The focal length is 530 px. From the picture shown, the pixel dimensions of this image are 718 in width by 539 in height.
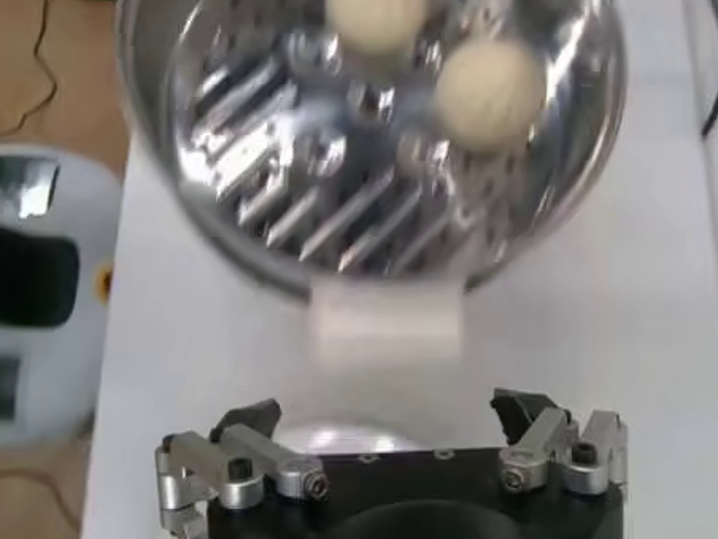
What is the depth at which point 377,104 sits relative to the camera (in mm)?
358

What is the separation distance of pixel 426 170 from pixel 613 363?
0.975ft

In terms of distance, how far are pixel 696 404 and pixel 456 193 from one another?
0.35m

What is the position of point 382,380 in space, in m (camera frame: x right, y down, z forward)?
(0.021, 0.102, 0.478)

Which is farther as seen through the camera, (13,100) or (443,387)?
(13,100)

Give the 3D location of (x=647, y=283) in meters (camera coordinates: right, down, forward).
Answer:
(0.294, 0.015, 0.529)

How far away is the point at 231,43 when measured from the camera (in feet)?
1.21

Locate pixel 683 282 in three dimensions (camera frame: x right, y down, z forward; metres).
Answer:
(0.334, 0.013, 0.533)

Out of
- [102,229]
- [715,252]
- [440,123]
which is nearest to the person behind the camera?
[440,123]

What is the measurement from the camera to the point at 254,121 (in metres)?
0.35

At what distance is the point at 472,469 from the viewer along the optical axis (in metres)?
0.15

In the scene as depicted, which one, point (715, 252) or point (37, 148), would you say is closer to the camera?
point (715, 252)

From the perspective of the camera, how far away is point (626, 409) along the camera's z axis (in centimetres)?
49.5

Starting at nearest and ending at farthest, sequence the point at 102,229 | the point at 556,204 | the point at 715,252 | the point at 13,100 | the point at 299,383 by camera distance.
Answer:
the point at 556,204 → the point at 299,383 → the point at 715,252 → the point at 102,229 → the point at 13,100

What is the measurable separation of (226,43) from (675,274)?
1.572 ft

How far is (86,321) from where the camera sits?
0.95 m

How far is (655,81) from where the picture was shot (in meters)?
0.55

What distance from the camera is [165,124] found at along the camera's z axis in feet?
1.09

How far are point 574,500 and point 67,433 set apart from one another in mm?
1038

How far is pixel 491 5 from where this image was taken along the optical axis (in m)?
0.38

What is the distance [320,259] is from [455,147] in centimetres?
11.9

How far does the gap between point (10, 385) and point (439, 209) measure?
896mm
